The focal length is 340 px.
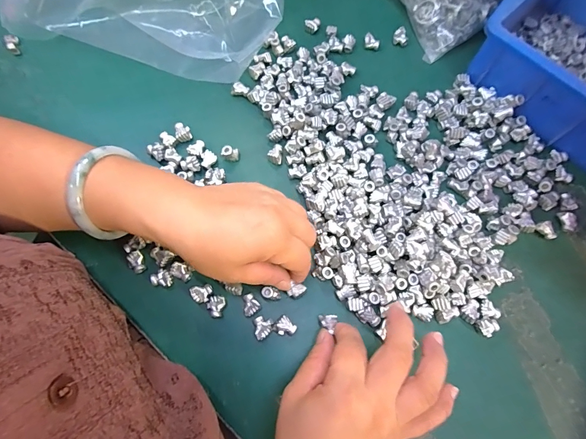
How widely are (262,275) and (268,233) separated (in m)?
0.045

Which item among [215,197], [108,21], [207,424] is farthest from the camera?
[108,21]

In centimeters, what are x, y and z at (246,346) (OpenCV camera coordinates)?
(-3.8, 10.4, 27.5)

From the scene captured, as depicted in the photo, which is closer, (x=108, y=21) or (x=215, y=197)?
(x=215, y=197)

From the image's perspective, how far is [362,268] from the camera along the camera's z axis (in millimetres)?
283

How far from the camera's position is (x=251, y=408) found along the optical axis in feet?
0.847

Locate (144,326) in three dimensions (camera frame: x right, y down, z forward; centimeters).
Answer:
(-12.1, 8.7, 27.2)

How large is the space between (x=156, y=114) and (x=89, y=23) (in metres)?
0.120

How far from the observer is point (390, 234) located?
0.289 metres

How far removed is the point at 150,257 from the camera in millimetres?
289

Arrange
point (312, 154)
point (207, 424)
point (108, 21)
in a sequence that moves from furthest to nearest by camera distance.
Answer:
1. point (108, 21)
2. point (312, 154)
3. point (207, 424)

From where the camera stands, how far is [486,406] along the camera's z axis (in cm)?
26.3

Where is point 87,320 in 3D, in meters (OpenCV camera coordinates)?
(-0.115, 0.057, 0.188)

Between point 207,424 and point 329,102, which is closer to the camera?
point 207,424

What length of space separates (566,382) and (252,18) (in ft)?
1.488

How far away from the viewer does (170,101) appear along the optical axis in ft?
1.142

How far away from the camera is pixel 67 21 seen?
34.7 cm

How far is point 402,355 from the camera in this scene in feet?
0.735

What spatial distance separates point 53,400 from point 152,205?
0.116 m

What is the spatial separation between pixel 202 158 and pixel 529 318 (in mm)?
323

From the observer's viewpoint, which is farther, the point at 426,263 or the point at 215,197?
the point at 426,263

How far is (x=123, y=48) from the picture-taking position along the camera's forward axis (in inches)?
14.05

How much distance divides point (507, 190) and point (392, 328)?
7.41 inches
